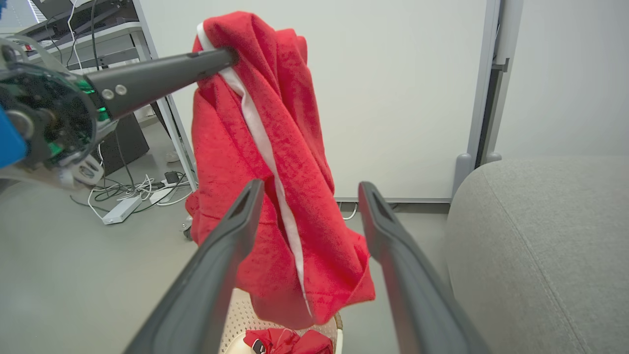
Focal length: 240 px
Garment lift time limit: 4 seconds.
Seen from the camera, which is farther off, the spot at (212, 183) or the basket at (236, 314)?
basket at (236, 314)

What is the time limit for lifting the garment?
The time limit for lifting the garment is 4 seconds.

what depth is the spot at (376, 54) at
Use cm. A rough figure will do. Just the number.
64

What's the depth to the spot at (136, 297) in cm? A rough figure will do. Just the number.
71

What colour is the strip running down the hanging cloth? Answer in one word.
White

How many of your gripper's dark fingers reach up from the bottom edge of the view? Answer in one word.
Two

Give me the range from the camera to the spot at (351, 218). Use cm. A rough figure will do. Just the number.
89

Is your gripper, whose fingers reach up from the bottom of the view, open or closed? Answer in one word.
Open

